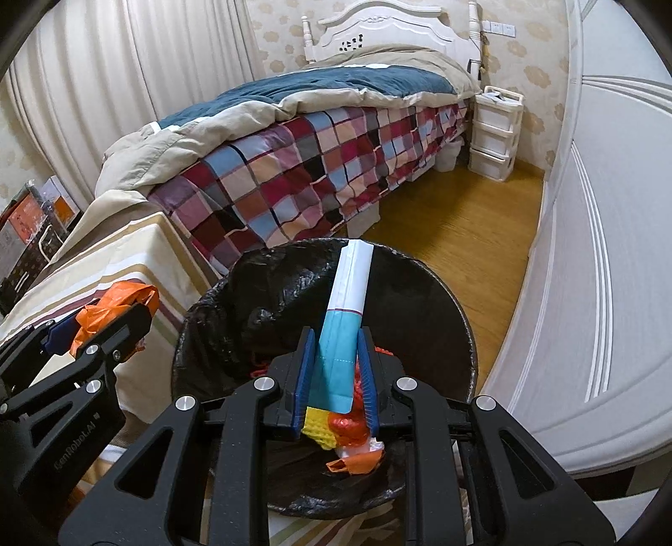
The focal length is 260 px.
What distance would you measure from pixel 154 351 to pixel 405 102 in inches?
36.52

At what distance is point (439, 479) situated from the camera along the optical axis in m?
0.041

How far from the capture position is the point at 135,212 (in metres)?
0.270

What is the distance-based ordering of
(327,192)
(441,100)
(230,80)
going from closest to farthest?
(327,192) < (441,100) < (230,80)

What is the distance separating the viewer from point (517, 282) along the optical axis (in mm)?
850

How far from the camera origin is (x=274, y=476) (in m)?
0.166

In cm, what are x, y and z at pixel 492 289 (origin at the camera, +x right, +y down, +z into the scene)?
(58.9, 6.9, 85.9)

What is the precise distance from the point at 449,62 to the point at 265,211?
1450mm

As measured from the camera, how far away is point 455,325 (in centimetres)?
20.2

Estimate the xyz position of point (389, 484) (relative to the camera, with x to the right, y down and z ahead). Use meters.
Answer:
(0.036, 0.147, 0.131)

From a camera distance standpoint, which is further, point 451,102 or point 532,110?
point 532,110

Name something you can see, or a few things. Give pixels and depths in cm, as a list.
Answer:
- teal-and-white pouch (347, 311): 12.6 cm
- black-lined trash bin (294, 294): 29.5 cm

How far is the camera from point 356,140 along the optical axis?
0.681m

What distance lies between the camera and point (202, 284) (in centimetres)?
32.7

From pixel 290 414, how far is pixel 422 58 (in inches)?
66.07

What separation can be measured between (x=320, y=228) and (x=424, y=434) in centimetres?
67.6

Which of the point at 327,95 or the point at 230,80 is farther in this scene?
the point at 230,80

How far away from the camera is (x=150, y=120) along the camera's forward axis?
1.276m
